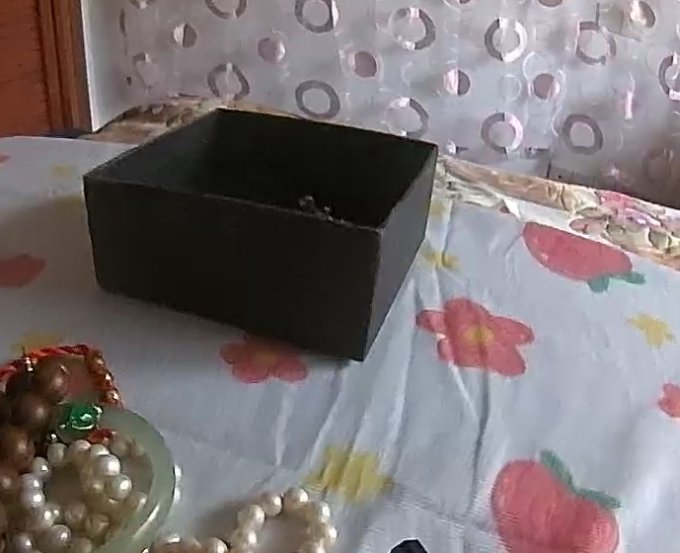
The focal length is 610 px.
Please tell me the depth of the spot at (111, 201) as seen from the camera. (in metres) approx. 0.233 m
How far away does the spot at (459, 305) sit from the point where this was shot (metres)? approx. 0.287 m
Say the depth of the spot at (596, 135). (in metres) approx. 1.941 m
